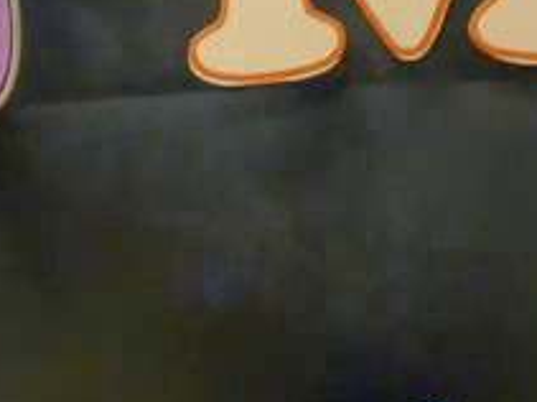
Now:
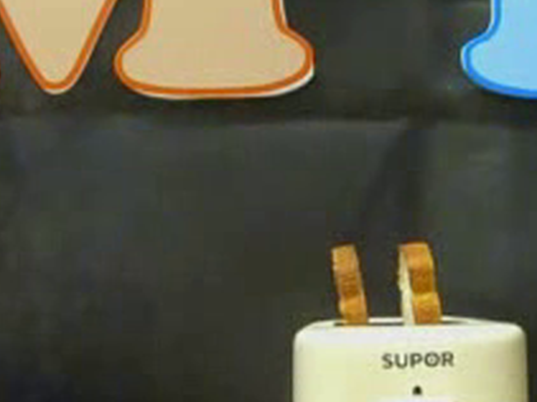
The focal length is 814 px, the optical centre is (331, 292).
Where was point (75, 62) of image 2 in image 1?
[427, 27]
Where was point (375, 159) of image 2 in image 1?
out of view
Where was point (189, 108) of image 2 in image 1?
out of view
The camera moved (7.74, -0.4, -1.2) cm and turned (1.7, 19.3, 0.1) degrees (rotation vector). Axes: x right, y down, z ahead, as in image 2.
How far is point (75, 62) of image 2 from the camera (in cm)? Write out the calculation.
In image 1: (427, 27)
Lens distortion: too large to triangulate
Depth by eye: about 61.1 cm
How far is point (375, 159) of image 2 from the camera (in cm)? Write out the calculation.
In image 1: out of view, so can't triangulate
Depth by eye: about 65.4 cm
